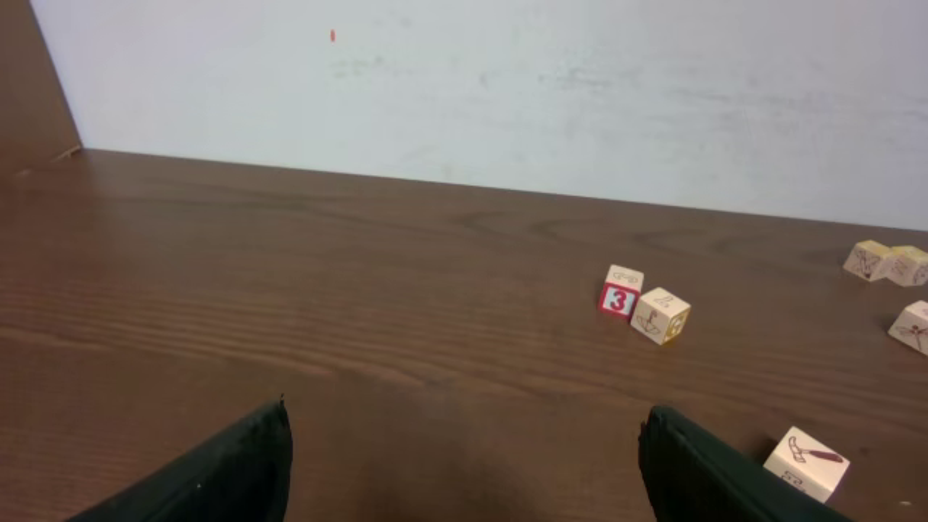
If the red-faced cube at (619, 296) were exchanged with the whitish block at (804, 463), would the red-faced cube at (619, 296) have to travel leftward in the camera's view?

no

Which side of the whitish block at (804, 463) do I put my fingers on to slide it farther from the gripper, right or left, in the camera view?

left

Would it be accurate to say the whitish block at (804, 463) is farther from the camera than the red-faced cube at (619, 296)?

no

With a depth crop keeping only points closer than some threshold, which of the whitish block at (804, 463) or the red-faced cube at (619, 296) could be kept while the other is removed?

the whitish block

